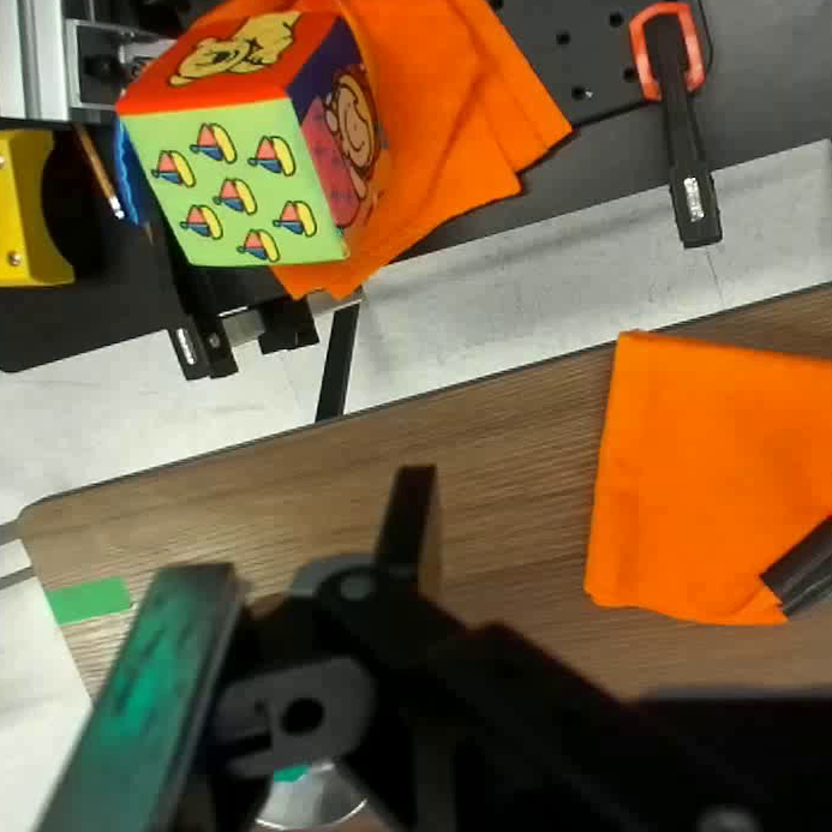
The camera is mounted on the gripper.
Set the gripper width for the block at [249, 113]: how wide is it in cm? 10.2 cm
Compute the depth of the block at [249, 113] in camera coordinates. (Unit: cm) 33.3 cm
